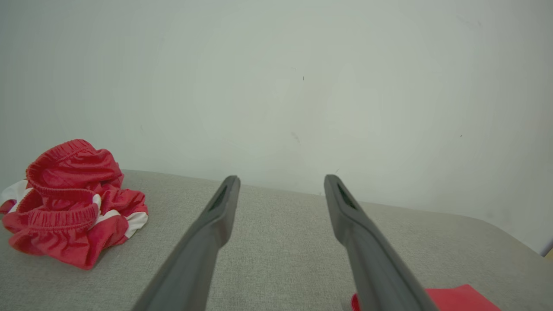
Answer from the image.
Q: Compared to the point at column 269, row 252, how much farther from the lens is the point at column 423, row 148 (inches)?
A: about 16.4 inches
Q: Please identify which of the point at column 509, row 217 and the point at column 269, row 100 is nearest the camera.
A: the point at column 269, row 100
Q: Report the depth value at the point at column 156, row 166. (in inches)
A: about 24.7 inches
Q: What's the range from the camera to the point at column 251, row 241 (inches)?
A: about 11.4 inches
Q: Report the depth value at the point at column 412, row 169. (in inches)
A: about 28.2 inches
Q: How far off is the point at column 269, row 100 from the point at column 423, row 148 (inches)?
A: about 20.9 inches
